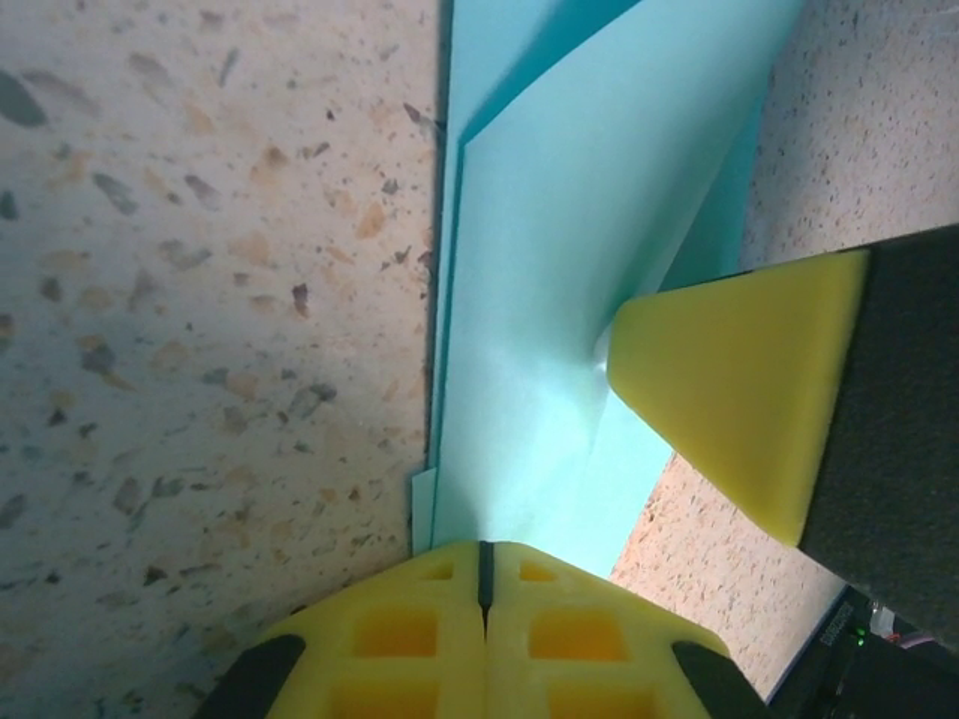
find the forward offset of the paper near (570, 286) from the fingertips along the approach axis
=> That'd be 2.2 cm.
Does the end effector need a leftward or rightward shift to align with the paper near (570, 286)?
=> That's right.
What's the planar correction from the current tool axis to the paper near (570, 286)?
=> It's 1.3 cm to the right and 4.0 cm up in the gripper's frame.
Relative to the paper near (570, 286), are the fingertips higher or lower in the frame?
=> The fingertips are lower in the frame.
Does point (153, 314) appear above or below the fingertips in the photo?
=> In the photo, point (153, 314) is above the fingertips.
